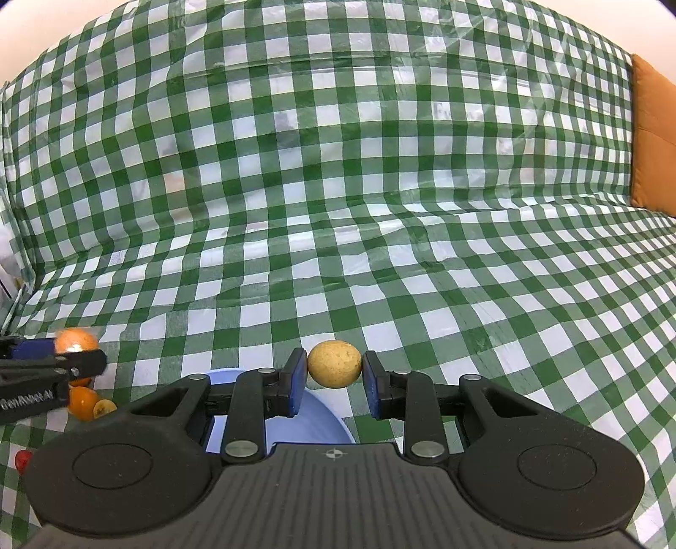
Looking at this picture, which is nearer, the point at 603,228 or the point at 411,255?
the point at 411,255

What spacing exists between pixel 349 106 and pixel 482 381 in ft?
1.457

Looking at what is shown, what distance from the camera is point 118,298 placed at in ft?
1.200

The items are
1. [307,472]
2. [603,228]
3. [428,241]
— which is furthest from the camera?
[603,228]

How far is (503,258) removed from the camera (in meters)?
0.391

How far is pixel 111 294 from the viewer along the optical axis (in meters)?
0.372

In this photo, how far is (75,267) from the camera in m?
0.428

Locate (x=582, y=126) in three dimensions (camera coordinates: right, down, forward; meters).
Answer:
(0.536, -0.338, 0.462)

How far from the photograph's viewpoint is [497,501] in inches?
1.45

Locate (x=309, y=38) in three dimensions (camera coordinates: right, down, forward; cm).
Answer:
(-3.8, -36.1, 36.4)

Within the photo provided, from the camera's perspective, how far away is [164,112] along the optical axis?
1.203 ft

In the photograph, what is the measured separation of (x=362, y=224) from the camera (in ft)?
1.449

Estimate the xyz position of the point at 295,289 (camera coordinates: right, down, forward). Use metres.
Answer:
(-0.046, 0.009, 0.361)

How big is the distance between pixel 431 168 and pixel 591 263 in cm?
31.1

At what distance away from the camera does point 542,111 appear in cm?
44.2

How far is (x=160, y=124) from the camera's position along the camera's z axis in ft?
1.227

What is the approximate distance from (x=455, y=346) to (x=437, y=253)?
0.151m

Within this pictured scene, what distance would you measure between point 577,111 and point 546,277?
0.435 meters

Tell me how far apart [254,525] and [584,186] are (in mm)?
803

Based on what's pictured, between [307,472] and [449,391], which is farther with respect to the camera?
[449,391]

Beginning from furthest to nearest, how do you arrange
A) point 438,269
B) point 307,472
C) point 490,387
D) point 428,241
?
point 428,241 > point 438,269 > point 490,387 > point 307,472

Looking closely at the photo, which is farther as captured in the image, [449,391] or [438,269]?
[438,269]

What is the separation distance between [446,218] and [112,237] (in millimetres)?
539
